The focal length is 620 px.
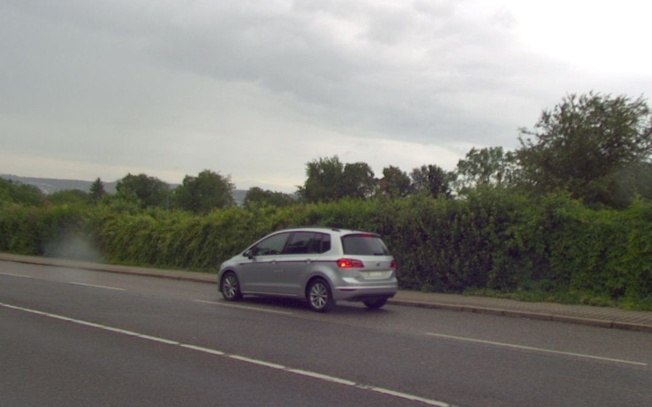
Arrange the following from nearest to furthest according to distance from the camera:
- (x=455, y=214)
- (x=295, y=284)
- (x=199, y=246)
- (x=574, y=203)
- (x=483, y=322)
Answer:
(x=483, y=322) < (x=295, y=284) < (x=574, y=203) < (x=455, y=214) < (x=199, y=246)

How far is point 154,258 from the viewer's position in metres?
24.8

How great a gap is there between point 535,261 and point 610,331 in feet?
13.4

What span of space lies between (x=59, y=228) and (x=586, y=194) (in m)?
25.9

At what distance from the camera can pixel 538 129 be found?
58.6ft

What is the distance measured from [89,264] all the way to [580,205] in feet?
71.3

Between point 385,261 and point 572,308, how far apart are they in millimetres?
4253

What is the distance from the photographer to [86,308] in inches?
465

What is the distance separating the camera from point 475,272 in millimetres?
14609

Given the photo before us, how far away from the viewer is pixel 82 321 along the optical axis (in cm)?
1006

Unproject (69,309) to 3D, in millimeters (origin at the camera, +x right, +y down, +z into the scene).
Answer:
(-4613, 1867, 11517)

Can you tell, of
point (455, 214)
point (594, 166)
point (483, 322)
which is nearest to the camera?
point (483, 322)

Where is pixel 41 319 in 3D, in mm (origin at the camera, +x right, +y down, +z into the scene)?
(-4545, 1816, 10281)

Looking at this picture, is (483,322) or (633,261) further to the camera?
(633,261)

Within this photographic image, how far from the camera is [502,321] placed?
1085 cm

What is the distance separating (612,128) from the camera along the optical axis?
1560cm

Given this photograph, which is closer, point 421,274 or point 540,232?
point 421,274

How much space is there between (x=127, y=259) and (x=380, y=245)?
18.3m

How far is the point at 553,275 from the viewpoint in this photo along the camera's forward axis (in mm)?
13738

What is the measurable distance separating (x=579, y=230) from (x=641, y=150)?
437 centimetres

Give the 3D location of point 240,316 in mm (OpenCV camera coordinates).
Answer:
(-1460, 1910, 10786)

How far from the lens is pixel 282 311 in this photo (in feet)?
38.8

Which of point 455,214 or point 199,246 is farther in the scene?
point 199,246
